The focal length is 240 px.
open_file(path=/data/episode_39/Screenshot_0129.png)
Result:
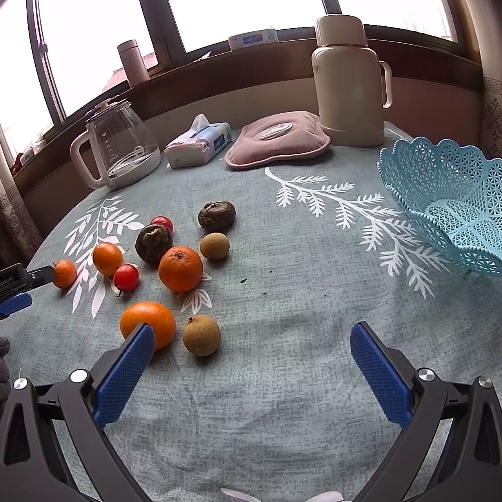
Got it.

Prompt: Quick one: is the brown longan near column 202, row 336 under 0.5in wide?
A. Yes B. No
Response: B

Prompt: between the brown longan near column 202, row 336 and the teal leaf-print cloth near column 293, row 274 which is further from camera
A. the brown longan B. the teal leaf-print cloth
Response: B

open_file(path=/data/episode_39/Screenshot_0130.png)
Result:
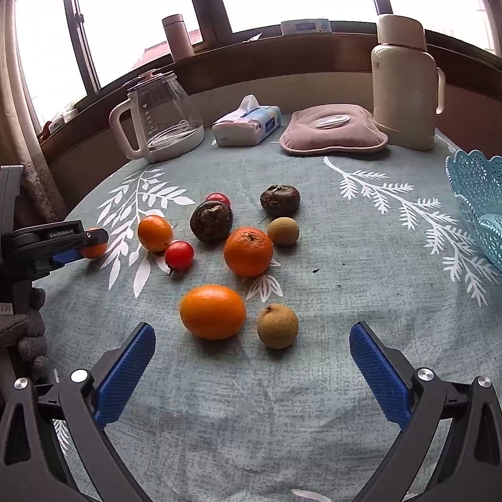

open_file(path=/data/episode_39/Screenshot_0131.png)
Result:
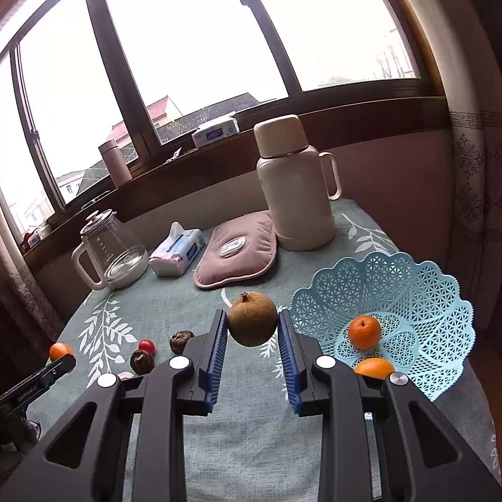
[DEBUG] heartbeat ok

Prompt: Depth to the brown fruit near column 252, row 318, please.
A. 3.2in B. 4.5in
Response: B

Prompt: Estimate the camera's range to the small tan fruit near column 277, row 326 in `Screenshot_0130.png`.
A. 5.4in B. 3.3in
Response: A

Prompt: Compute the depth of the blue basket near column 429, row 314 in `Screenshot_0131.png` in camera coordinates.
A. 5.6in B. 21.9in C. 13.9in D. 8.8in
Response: D

